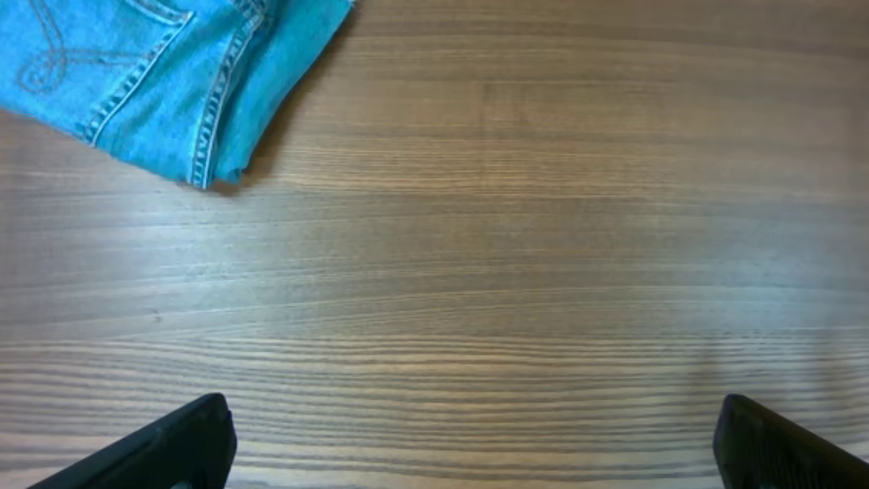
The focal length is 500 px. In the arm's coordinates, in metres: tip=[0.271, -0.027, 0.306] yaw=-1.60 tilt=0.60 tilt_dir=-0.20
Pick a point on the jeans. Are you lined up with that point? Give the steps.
Jeans: pixel (151, 57)
Spot straight below the gripper: (432, 337)
Error right in the picture ≈ -0.201 m
Error up in the picture ≈ 0.192 m
Picture right, in the arm's axes = (cos(yaw), sin(yaw)) = (cos(-1.60), sin(-1.60)) = (-0.029, -1.000)
Picture up, in the arm's axes = (-sin(yaw), cos(yaw)) = (1.000, -0.029)
Move = error right * picture right + error up * picture up = -0.201 * (-0.029, -1.000) + 0.192 * (1.000, -0.029) = (0.198, 0.195) m
Target = tip + move = (0.271, -0.027) + (0.198, 0.195) = (0.469, 0.168) m
Distance to move = sqrt(0.198^2 + 0.195^2) = 0.278 m
Lined up (within 0.02 m)? 0.278 >= 0.02, so no
